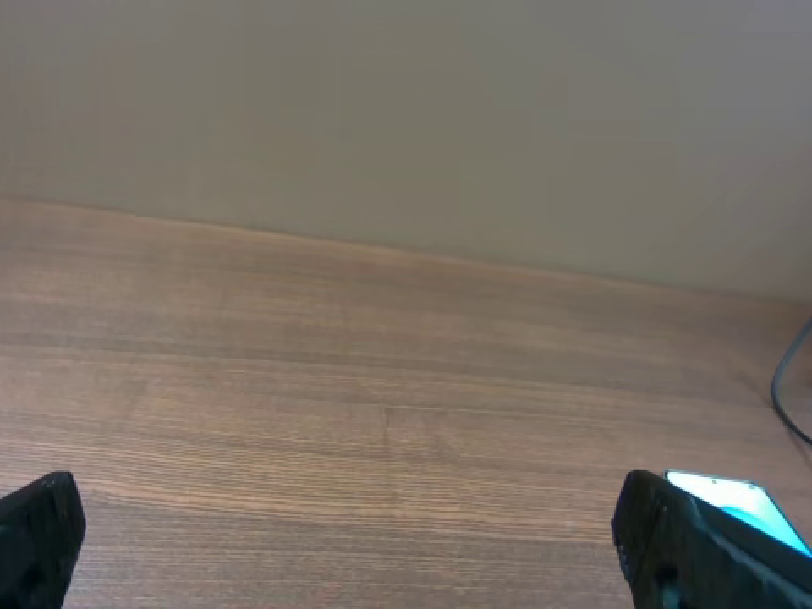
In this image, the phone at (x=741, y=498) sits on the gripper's right.
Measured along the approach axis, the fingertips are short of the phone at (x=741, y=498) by 0.194m.
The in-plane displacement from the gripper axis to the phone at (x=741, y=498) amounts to 0.255m right and 0.198m down.
